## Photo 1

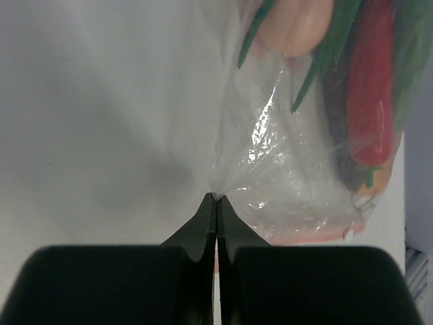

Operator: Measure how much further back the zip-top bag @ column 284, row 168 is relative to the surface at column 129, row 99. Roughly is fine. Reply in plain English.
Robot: Along the viewing axis, the zip-top bag @ column 284, row 168 lies beyond the surface at column 129, row 99 by 3 in.
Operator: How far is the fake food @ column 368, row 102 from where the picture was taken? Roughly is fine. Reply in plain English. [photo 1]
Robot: From where the picture was taken, the fake food @ column 368, row 102 is about 10 in away.
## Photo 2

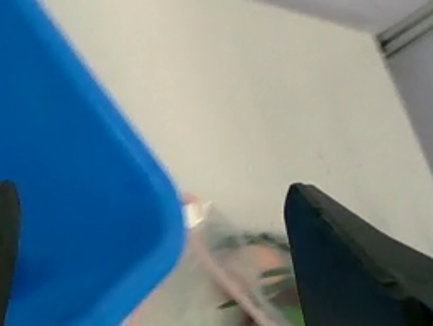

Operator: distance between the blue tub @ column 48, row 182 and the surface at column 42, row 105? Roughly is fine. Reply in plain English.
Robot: Taking depth into account, the blue tub @ column 48, row 182 and the surface at column 42, row 105 are 2 in apart.
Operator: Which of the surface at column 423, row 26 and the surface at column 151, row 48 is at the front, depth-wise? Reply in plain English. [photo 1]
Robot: Looking at the surface at column 423, row 26 and the surface at column 151, row 48, the camera sits closer to the surface at column 151, row 48.
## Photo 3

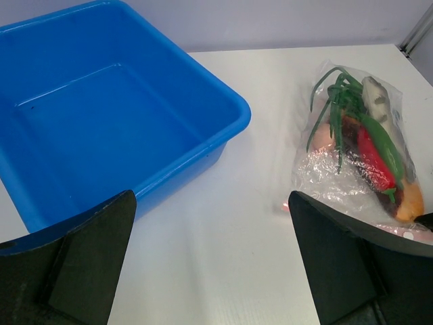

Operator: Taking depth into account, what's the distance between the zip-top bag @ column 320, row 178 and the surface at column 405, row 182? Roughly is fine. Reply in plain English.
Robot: The direct distance between the zip-top bag @ column 320, row 178 and the surface at column 405, row 182 works out to 5 in.
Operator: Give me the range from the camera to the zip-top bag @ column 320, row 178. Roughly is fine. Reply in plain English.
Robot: The zip-top bag @ column 320, row 178 sits 19 in from the camera.
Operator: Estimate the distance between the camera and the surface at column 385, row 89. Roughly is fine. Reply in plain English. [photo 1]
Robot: From where the picture was taken, the surface at column 385, row 89 is about 11 in away.
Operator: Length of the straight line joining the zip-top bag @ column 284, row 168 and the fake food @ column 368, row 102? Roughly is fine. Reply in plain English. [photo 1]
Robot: Between the zip-top bag @ column 284, row 168 and the fake food @ column 368, row 102, the distance is 5 in.
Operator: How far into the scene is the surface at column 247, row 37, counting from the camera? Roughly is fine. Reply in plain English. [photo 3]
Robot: The distance between the lens and the surface at column 247, row 37 is 25 in.
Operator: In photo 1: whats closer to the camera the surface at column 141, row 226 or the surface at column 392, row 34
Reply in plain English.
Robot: Of the surface at column 141, row 226 and the surface at column 392, row 34, the camera is closer to the surface at column 141, row 226.
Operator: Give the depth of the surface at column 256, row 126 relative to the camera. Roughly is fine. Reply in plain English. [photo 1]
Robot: Looking through the camera, the surface at column 256, row 126 is about 8 in away.
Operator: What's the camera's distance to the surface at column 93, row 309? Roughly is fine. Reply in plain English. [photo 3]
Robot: From where the picture was taken, the surface at column 93, row 309 is about 4 in away.
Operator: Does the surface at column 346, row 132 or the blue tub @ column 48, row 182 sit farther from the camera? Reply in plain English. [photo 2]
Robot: Looking at the surface at column 346, row 132 and the blue tub @ column 48, row 182, the one further back is the surface at column 346, row 132.
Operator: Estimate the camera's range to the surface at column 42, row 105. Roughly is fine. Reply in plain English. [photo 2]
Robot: The distance from the camera to the surface at column 42, row 105 is 15 in.
